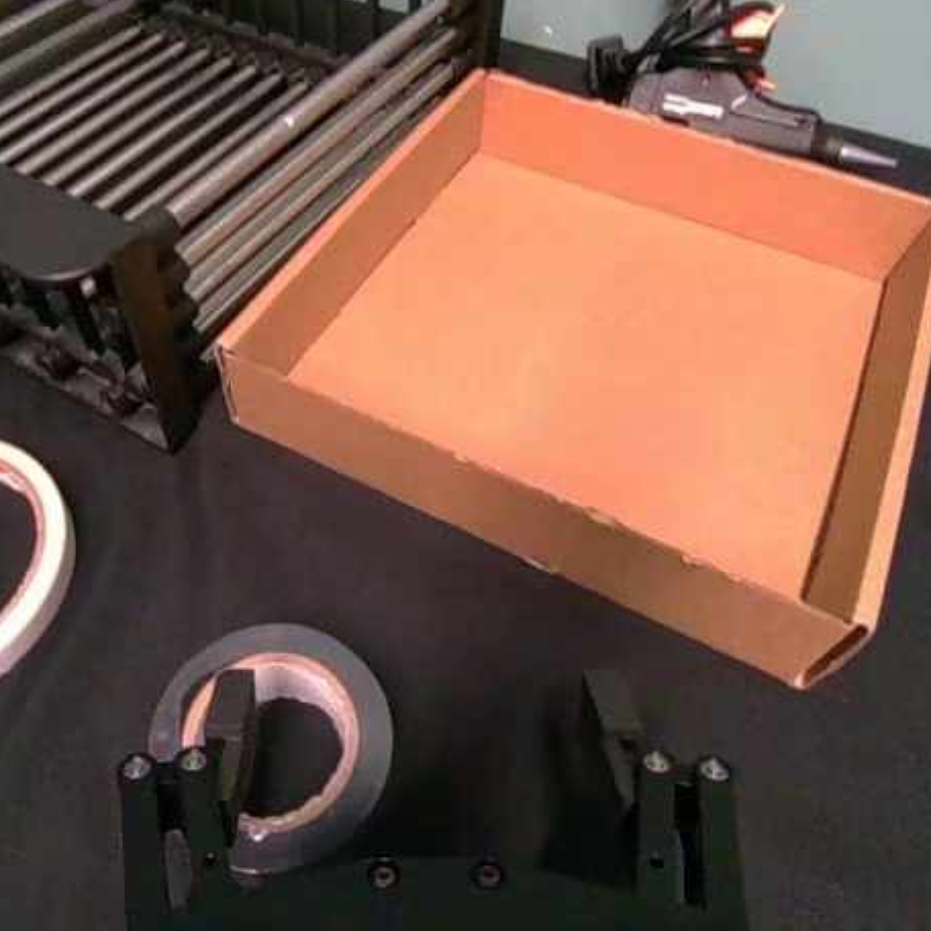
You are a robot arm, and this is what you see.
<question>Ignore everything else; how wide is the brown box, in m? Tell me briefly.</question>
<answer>About 0.203 m, judging by the image.</answer>
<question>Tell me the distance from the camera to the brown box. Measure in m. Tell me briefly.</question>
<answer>0.312 m.</answer>
